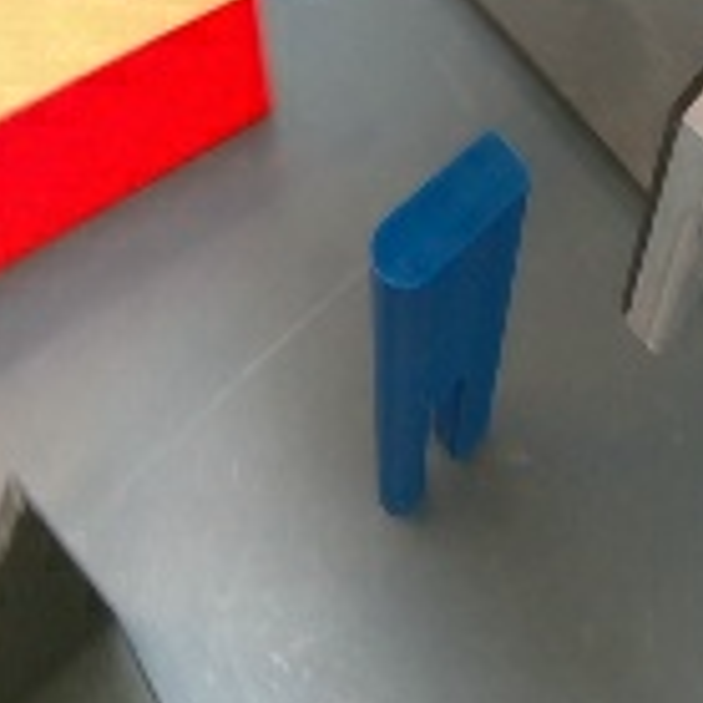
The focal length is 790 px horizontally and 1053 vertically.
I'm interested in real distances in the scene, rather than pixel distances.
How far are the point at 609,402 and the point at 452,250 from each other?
0.119 meters

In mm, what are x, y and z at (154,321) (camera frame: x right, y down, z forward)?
(-67, -8, 279)

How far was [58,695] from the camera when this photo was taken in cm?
22.9

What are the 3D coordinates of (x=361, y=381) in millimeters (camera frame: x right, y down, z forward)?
(4, 7, 267)

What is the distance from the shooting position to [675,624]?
0.234 m

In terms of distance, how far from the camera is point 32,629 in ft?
0.680

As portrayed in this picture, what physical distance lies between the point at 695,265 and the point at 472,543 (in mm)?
144

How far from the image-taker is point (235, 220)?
0.963ft

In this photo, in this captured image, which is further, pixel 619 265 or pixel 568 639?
pixel 619 265

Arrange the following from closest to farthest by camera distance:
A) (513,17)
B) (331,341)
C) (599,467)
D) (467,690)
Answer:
(467,690), (599,467), (331,341), (513,17)

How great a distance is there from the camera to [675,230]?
4.41 inches

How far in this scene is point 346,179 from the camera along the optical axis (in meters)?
0.299

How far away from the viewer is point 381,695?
23.2cm

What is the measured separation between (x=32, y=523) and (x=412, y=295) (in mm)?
91

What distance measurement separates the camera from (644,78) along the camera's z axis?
0.911 feet

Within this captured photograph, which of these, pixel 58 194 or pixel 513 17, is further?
pixel 513 17

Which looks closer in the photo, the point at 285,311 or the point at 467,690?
the point at 467,690

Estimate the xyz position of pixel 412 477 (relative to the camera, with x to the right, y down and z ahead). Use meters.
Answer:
(0.018, 0.027, 0.232)

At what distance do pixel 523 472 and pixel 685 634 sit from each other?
0.060 meters

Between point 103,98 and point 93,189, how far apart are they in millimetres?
31

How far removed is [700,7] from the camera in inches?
10.33

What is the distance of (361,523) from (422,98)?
0.134 m

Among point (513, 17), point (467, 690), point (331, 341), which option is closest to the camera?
point (467, 690)
